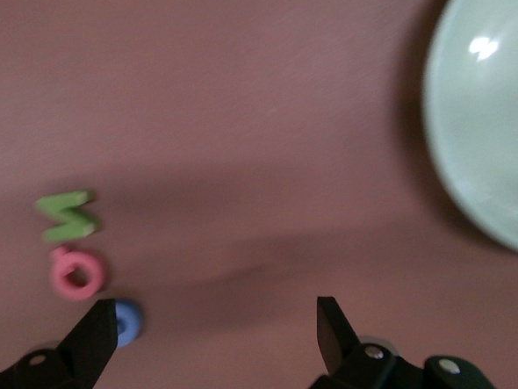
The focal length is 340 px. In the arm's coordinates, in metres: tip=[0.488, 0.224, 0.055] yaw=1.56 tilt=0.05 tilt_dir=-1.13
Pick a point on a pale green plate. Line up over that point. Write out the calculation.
Pale green plate: at (471, 68)
Where the gripper would land: (225, 258)
Error right in the picture ≈ 0.145 m
Error up in the picture ≈ 0.118 m
Picture right, in the arm's axes = (cos(yaw), sin(yaw)) = (cos(1.56), sin(1.56)) = (0.011, 1.000)
Picture up, in the arm's axes = (-sin(yaw), cos(yaw)) = (-1.000, 0.011)
Move = error right × picture right + error up × picture up = 0.145 × (0.011, 1.000) + 0.118 × (-1.000, 0.011) = (-0.116, 0.146) m
Target = tip + move = (0.488, 0.224) + (-0.116, 0.146) = (0.372, 0.370) m
Distance to move = √((-0.116)² + 0.146²) = 0.186 m
Lined up before the move (within 0.02 m)? 0.186 ≥ 0.02, so no
